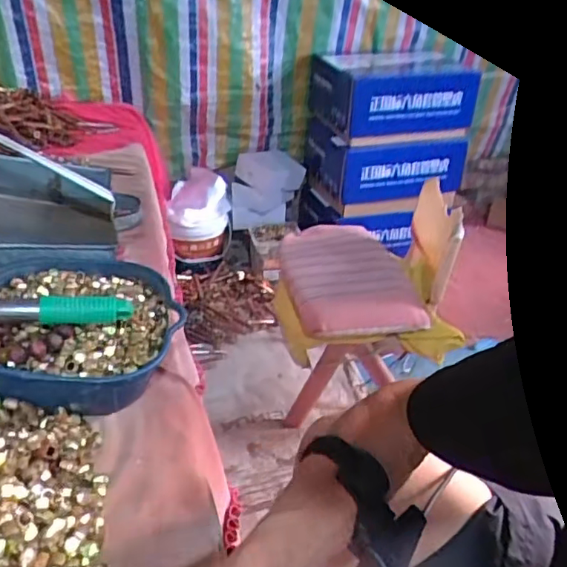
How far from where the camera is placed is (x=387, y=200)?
1.706 metres

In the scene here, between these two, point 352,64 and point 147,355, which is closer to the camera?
point 147,355

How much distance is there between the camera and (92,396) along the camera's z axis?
557 mm

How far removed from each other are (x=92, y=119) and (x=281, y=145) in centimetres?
66.9

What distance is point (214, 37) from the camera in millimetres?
1762

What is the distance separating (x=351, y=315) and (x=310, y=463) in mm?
655

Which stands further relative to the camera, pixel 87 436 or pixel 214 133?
pixel 214 133

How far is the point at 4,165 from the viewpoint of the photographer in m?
0.900

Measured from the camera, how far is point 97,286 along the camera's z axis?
2.140 feet

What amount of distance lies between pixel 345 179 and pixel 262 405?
712 millimetres

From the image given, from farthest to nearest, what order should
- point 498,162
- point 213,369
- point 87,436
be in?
1. point 498,162
2. point 213,369
3. point 87,436

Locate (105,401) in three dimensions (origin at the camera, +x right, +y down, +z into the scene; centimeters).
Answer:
(-18.1, 12.0, 57.2)

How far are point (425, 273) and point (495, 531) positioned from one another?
0.725m

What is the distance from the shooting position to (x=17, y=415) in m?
0.535

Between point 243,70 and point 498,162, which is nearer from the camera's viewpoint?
point 243,70

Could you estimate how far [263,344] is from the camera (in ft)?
4.858

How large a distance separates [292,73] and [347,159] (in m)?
0.436

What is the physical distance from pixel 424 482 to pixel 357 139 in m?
1.234

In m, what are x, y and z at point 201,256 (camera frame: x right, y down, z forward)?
(-0.248, -0.082, 1.704)

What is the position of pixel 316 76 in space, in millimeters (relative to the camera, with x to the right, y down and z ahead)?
(103, -645, 1758)

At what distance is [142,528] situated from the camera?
0.489 metres

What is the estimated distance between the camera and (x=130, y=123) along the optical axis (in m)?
1.477

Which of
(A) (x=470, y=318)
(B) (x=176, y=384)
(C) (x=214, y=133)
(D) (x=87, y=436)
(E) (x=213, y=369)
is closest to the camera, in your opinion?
(D) (x=87, y=436)
